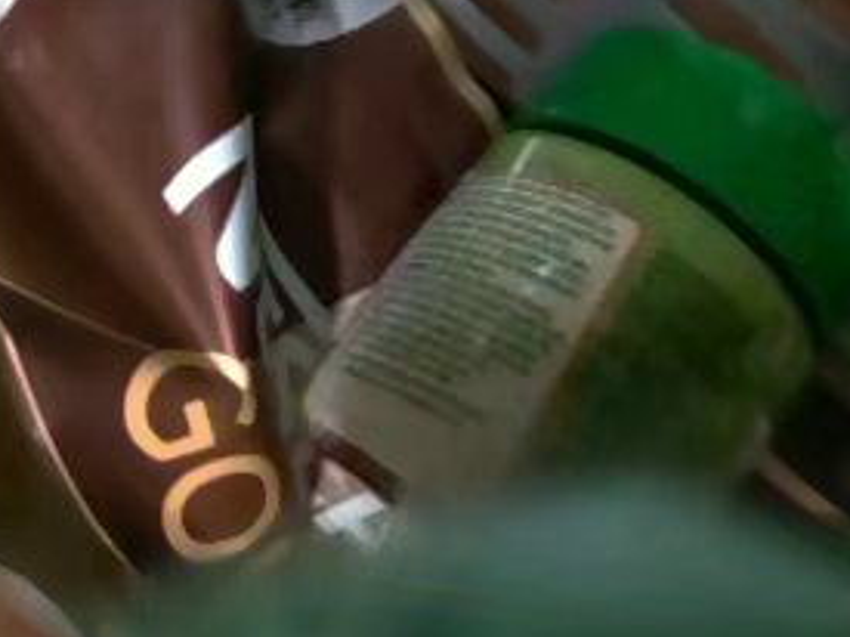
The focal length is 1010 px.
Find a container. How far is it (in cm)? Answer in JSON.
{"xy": [607, 307], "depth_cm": 14.4}
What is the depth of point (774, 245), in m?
0.148
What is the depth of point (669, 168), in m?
0.147
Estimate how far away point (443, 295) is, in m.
0.151
